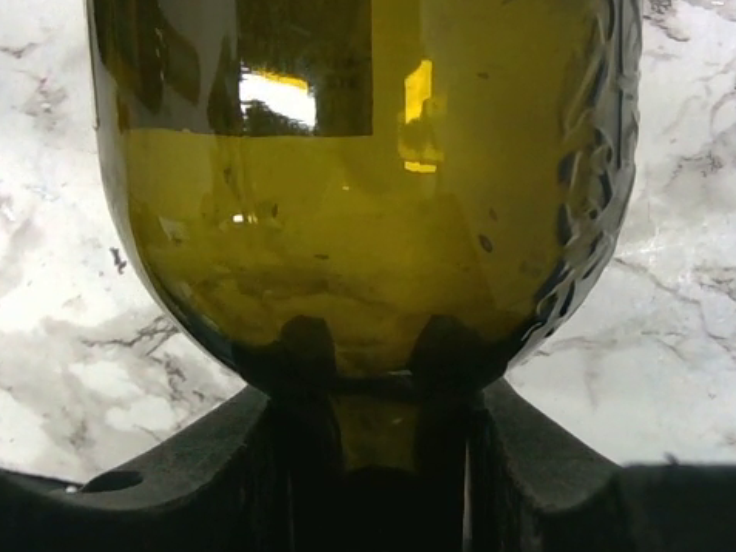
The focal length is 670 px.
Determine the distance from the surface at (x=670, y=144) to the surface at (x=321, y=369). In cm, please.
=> Approximately 13.8 cm.
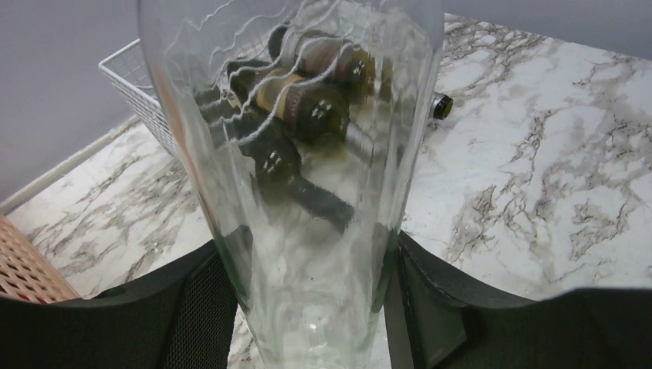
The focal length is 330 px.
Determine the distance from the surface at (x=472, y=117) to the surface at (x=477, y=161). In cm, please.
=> Approximately 7.3 cm.
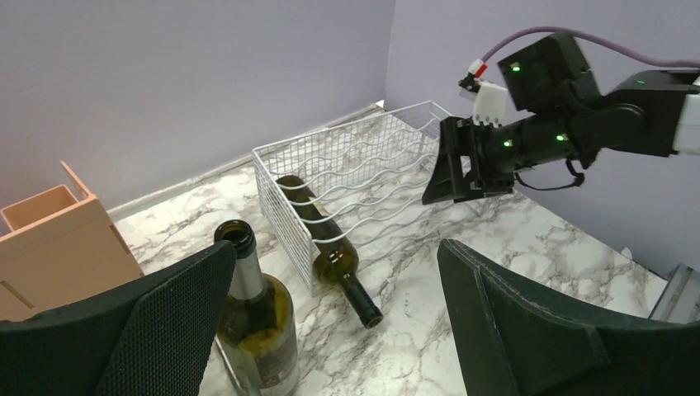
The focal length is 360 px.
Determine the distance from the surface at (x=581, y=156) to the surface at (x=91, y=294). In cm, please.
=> Approximately 49.9 cm.
